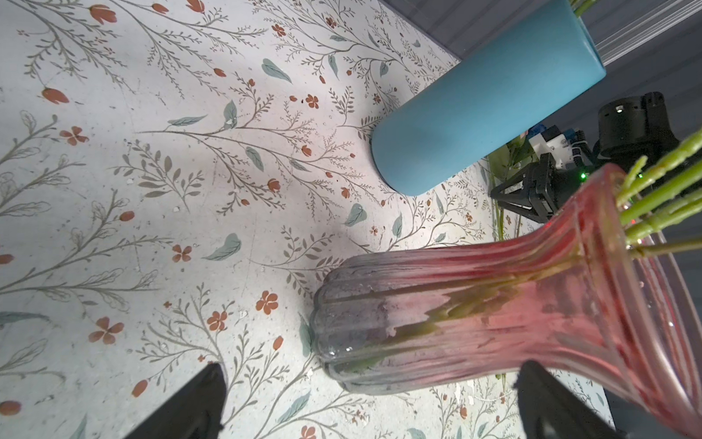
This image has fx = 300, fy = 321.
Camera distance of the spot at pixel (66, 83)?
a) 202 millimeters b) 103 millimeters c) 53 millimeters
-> a
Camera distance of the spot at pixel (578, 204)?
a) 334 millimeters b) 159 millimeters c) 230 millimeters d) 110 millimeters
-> d
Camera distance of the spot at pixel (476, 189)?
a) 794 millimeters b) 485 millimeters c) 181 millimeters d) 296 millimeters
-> b
